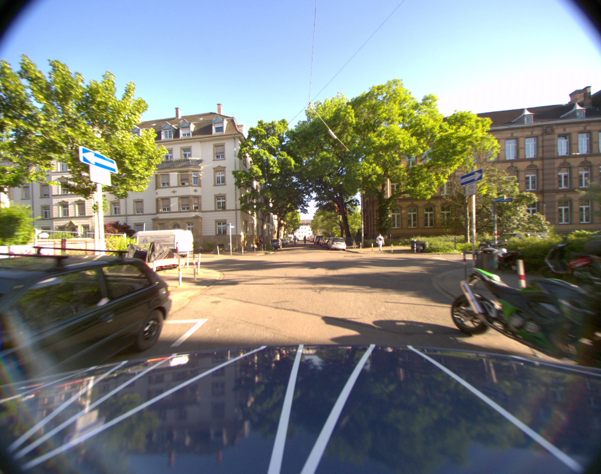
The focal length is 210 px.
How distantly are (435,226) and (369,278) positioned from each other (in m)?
27.2

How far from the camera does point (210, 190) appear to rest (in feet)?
86.1

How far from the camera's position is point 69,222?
2909 cm

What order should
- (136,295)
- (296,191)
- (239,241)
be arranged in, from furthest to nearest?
1. (239,241)
2. (296,191)
3. (136,295)

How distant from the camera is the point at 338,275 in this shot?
8.71 meters

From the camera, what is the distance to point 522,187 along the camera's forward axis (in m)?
27.7

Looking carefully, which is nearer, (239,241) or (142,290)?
(142,290)

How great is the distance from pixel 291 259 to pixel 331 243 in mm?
10283

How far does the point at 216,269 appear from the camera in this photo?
11.7 m

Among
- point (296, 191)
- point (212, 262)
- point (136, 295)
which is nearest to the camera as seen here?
point (136, 295)

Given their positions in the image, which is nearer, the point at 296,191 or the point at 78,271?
the point at 78,271

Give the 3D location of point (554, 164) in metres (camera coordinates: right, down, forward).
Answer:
(32.32, -9.61, 27.03)

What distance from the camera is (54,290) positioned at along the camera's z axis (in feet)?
6.67

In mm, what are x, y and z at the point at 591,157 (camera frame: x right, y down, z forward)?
(36418, -10258, 26506)

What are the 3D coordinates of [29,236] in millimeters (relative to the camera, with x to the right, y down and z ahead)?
(-7304, -86, 5659)

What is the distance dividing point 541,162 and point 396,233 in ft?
65.2

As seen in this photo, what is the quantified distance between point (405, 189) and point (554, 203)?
19989mm

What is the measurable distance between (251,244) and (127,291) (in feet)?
88.7

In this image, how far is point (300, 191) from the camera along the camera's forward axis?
2535 centimetres

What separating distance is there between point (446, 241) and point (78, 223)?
147 ft

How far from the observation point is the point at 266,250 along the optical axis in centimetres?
2585

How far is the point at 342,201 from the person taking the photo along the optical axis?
37679mm

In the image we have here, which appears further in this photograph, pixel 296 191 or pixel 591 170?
pixel 591 170
